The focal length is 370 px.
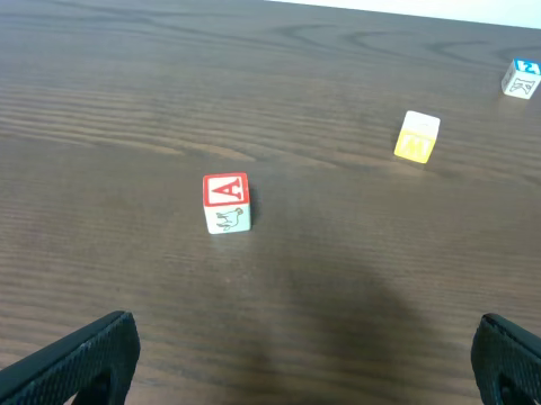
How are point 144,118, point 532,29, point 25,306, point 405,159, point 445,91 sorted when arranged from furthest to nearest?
point 532,29 > point 445,91 > point 144,118 > point 405,159 > point 25,306

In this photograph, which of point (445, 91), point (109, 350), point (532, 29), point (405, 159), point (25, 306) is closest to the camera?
point (109, 350)

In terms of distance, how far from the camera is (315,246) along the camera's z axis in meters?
0.258

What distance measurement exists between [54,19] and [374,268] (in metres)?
0.495

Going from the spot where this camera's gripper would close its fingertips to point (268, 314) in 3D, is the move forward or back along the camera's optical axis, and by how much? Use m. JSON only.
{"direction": "forward", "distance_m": 0.130}

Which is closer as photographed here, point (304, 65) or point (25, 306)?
point (25, 306)

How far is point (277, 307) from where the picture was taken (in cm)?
22.8

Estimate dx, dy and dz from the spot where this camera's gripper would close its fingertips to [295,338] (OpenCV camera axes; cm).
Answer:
(0.8, 4.7, 12.1)

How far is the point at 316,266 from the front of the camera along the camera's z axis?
0.812ft

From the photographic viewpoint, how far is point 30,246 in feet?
0.844

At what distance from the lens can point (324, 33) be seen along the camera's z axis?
0.477 metres

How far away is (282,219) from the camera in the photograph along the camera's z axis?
274 millimetres

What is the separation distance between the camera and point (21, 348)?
21.3 cm

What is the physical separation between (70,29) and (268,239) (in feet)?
1.284

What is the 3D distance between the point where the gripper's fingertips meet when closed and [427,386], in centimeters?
14.8

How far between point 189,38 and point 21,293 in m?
0.341

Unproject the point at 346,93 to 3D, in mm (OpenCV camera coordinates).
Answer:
(82, -116, 385)

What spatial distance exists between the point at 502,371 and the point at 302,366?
143mm

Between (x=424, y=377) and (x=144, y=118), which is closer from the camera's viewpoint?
(x=424, y=377)

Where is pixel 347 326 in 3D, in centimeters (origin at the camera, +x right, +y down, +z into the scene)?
(4.7, 7.6, 22.0)

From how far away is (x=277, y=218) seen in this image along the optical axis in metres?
0.275

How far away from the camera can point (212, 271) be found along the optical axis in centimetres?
24.5

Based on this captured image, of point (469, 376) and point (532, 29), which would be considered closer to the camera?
point (469, 376)

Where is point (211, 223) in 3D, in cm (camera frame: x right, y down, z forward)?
(-4.0, 1.4, 25.5)

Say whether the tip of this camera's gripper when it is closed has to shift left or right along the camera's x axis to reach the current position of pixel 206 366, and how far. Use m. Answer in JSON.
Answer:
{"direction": "left", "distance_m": 0.042}

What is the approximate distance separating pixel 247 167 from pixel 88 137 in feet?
0.468

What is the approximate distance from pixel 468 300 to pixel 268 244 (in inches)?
5.48
